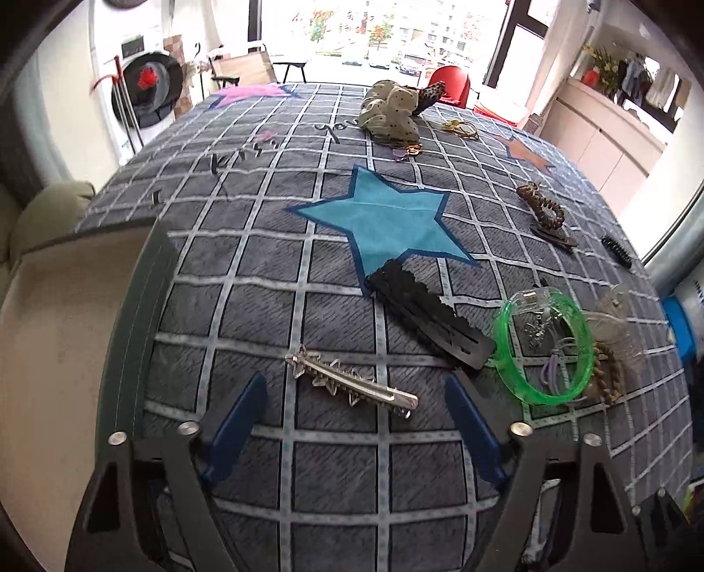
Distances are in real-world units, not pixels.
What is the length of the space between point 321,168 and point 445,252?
0.413 feet

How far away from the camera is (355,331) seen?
13.7 centimetres

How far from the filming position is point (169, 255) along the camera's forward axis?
135mm

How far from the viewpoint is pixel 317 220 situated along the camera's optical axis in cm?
17.7

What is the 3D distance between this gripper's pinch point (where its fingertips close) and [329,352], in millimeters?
15

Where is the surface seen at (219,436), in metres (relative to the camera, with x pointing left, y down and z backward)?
(0.041, 0.041, -0.067)

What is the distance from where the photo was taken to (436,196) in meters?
0.209

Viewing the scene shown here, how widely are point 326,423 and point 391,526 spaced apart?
58 mm

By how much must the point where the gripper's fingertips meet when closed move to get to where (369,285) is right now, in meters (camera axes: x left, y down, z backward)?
(-0.008, -0.043, -0.019)

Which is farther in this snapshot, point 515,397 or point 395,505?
point 515,397

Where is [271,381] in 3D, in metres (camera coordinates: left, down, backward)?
(0.039, 0.037, -0.119)

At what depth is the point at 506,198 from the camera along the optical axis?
232 mm

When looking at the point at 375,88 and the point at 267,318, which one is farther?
the point at 375,88

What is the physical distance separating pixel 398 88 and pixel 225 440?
33.1 centimetres

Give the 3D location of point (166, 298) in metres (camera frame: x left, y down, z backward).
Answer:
(0.111, -0.002, -0.132)

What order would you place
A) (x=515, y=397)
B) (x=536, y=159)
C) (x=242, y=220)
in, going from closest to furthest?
(x=515, y=397) < (x=242, y=220) < (x=536, y=159)

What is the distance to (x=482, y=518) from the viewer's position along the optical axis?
3.54 inches

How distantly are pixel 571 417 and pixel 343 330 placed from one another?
15.6 centimetres

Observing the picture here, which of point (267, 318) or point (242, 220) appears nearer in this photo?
point (267, 318)

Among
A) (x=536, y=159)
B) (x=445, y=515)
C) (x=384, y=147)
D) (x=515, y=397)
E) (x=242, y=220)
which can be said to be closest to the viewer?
(x=445, y=515)

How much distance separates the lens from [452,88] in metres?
1.204

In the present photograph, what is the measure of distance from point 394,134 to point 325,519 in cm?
32.5

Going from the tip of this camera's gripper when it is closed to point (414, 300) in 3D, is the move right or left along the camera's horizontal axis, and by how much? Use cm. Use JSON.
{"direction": "right", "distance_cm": 3.3}

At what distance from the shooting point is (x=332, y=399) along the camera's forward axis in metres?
0.118

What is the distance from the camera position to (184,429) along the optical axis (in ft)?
0.216

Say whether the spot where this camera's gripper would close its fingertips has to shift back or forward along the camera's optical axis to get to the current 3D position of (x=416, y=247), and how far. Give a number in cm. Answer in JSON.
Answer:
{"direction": "forward", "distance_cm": 4.4}

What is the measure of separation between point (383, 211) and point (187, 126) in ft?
1.052
